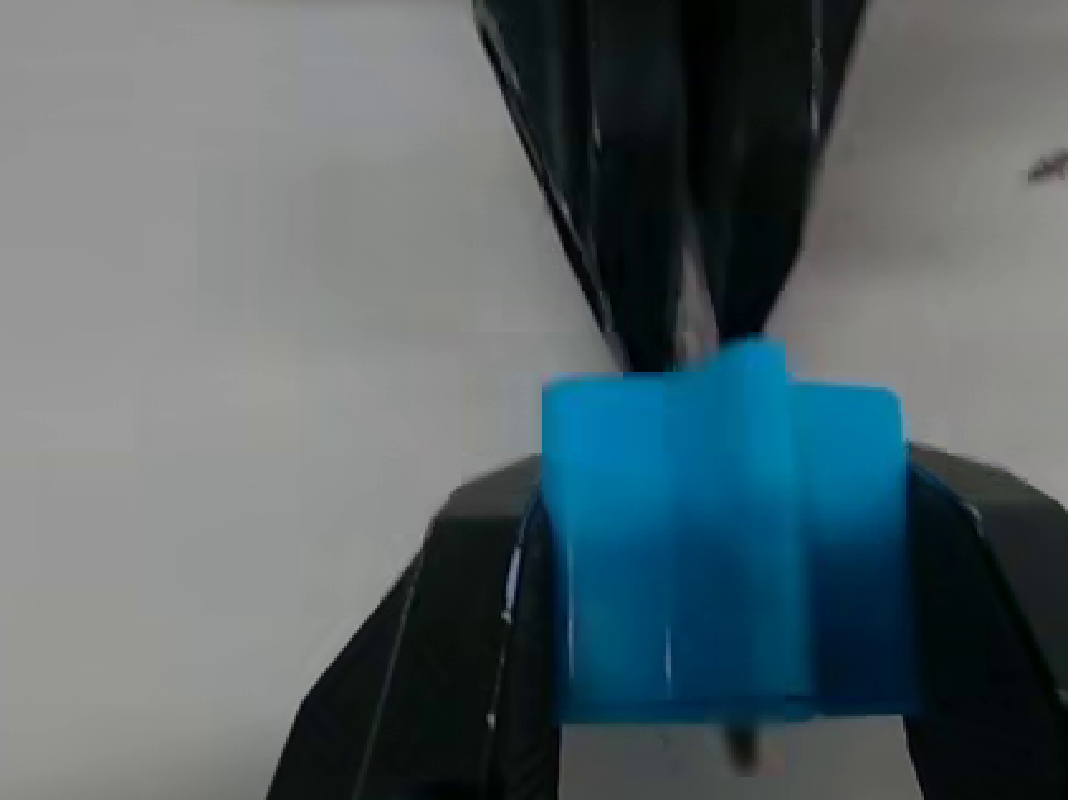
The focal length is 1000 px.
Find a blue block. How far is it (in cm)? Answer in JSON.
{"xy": [725, 553], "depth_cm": 7.7}
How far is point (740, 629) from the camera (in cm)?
7.5
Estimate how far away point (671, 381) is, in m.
0.086
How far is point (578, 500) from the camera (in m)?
0.082
